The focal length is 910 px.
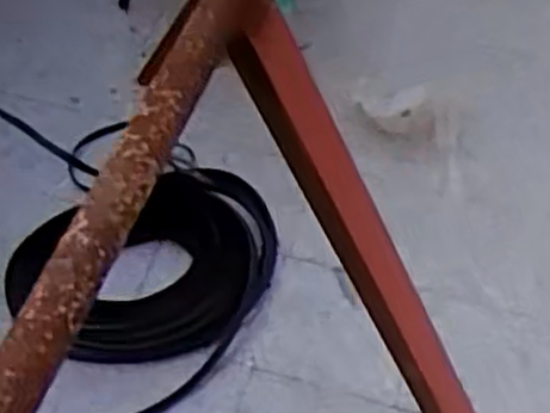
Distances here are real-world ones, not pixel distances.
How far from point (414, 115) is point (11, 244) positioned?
40.50 inches

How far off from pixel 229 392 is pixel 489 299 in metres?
0.606

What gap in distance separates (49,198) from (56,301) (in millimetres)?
1612

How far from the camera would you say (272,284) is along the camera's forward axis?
6.650 ft

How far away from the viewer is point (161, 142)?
81.6 centimetres

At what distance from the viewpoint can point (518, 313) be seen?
2.001 metres

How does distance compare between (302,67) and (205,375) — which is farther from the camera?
(205,375)

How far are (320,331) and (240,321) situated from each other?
0.172 m

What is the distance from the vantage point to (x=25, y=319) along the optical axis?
0.689 metres

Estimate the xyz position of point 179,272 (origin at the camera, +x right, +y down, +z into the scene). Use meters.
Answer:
(-0.214, 0.149, 2.052)

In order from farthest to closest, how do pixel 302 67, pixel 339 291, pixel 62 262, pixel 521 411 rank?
pixel 339 291
pixel 521 411
pixel 302 67
pixel 62 262

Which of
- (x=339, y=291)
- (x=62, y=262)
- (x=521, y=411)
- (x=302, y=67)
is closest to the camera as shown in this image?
(x=62, y=262)

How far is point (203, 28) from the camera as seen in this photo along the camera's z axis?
36.84 inches

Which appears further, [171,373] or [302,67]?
[171,373]

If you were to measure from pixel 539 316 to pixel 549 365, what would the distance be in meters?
0.123

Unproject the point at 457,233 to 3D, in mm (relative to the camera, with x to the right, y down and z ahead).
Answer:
(420, 61, 2139)

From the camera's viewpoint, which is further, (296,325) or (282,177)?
(282,177)

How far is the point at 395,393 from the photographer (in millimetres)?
1848

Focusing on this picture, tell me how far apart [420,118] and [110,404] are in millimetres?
987

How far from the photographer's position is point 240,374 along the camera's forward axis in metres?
1.909

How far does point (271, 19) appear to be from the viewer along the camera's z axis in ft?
3.468

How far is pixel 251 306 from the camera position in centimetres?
199.0

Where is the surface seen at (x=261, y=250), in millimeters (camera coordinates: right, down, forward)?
(-30, 98, 2062)
